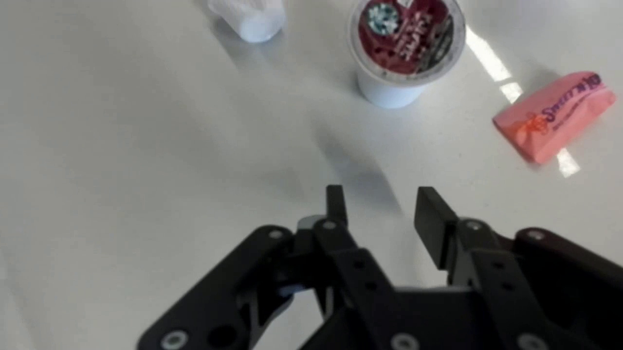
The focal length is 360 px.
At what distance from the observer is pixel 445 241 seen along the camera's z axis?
0.449 ft

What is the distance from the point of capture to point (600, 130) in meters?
0.184

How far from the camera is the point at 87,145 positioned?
207mm

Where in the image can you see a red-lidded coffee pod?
(406, 48)

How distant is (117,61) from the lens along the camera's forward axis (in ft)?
0.700

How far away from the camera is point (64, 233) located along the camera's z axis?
20.0cm

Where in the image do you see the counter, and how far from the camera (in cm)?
(146,146), 20.3 cm

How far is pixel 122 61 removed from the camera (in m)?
0.213

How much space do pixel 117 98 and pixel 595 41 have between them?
268 mm

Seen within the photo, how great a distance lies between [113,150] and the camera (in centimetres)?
20.5

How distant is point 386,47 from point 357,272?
0.102 m

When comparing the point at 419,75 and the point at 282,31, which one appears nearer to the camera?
the point at 419,75

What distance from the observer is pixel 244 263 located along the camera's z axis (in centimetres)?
10.6

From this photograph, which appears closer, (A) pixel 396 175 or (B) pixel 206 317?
(B) pixel 206 317

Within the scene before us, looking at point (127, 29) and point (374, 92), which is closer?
point (374, 92)

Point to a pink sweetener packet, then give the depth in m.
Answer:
(555, 117), 0.179 m

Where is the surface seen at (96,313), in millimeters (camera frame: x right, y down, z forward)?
(-117, 74, 191)

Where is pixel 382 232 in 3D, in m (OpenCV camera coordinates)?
(0.035, 0.029, 0.185)

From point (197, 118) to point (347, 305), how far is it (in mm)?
153

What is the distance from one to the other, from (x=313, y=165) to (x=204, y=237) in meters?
0.071
